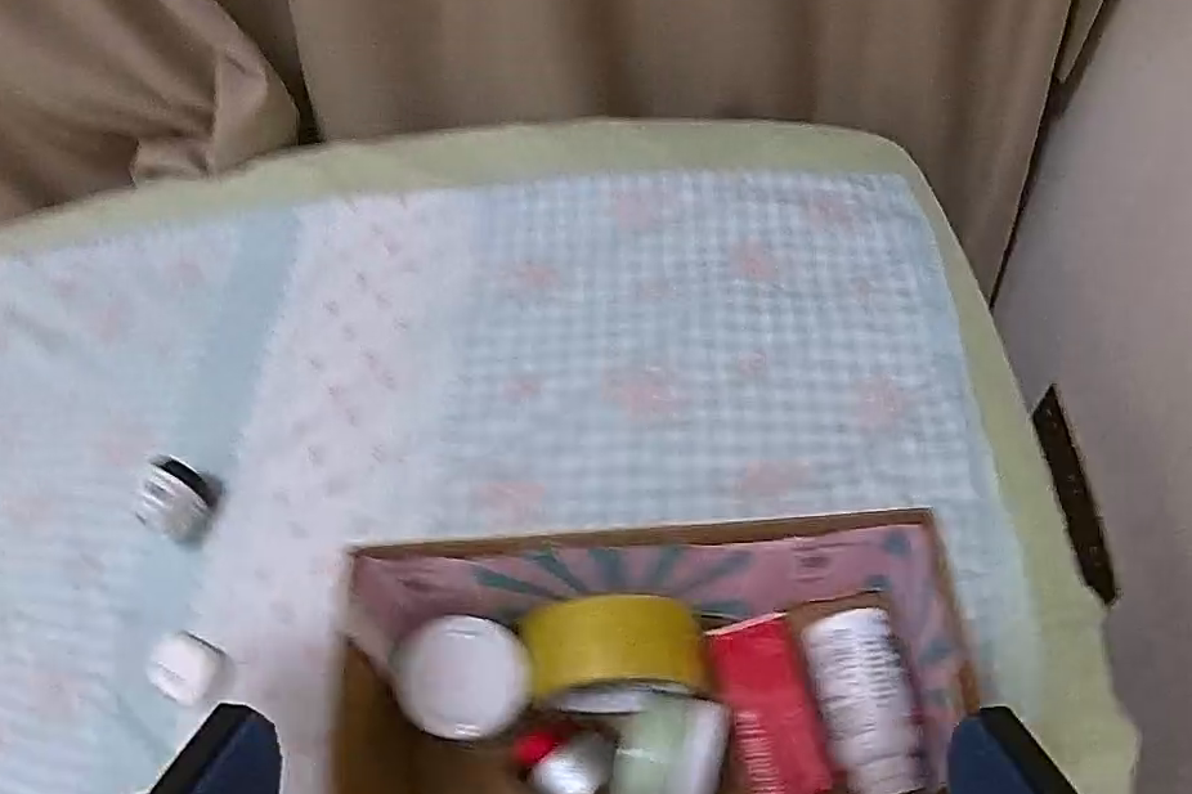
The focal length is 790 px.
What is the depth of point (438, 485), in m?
0.54
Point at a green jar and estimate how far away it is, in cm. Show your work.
Location: (675, 757)
Opposite edges: (617, 746), (721, 767)
Size in pixels = √((721 − 617)² + (767 − 746)²) = 106 px
True size ≈ 5.2 cm
Distance from the camera = focal length × true size ÷ size in pixels = 790 × 5.2 ÷ 106 = 38.8 cm
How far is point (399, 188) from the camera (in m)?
0.70
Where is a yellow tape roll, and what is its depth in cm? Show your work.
Location: (617, 641)
Opposite edges: (525, 649), (702, 642)
Size in pixels = √((702 − 525)² + (649 − 642)²) = 177 px
True size ≈ 9.2 cm
Distance from the camera = focal length × true size ÷ size in pixels = 790 × 9.2 ÷ 177 = 41.1 cm
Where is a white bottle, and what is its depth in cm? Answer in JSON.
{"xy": [861, 699], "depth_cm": 39.0}
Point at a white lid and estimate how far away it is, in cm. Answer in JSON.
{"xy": [462, 676], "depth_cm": 40.7}
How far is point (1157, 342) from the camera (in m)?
0.57
